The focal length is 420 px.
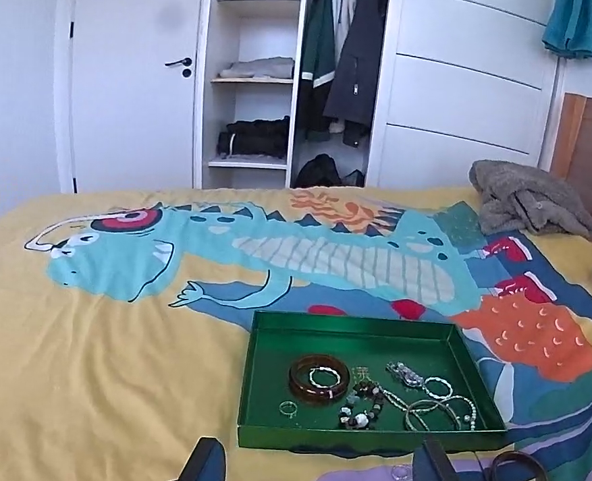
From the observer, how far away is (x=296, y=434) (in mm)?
384

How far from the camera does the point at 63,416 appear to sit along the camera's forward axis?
1.319 feet

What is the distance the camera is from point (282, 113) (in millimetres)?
2107

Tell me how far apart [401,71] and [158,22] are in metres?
1.395

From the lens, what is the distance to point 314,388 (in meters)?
0.467

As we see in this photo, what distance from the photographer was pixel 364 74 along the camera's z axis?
158.0cm

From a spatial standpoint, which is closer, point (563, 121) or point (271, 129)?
point (563, 121)

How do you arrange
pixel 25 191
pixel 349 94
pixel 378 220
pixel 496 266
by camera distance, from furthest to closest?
pixel 25 191
pixel 349 94
pixel 378 220
pixel 496 266

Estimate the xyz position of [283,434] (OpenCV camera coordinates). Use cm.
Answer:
(-1.4, 19.3, 38.4)

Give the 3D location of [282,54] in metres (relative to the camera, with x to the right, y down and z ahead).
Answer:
(-0.080, -0.994, 2.043)

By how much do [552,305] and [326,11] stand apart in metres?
1.493

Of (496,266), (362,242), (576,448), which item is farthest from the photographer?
(362,242)

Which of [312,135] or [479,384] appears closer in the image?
[479,384]

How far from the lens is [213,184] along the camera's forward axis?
1875 millimetres

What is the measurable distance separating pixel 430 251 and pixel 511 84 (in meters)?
1.072

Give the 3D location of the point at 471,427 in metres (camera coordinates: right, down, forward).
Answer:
(0.208, 0.213, 0.422)

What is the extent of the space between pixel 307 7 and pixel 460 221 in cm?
112.6

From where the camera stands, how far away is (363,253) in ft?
2.821

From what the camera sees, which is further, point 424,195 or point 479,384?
point 424,195

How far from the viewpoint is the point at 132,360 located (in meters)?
0.507

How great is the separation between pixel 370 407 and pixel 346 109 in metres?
1.392

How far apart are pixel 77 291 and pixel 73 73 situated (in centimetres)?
213.2

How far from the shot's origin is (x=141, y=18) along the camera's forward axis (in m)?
2.031
